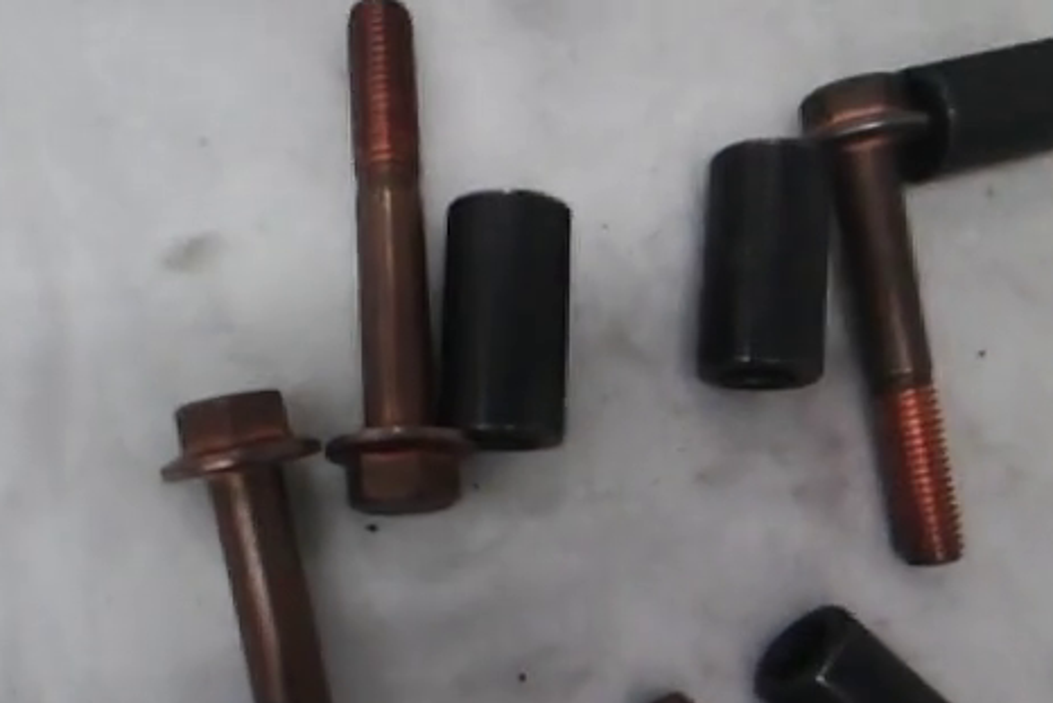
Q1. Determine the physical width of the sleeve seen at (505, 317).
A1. about 1.8cm

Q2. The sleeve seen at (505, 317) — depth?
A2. about 15.4cm

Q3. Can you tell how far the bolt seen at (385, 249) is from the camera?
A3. about 15.7cm

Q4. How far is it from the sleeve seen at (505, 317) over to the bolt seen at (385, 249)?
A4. about 2.0cm

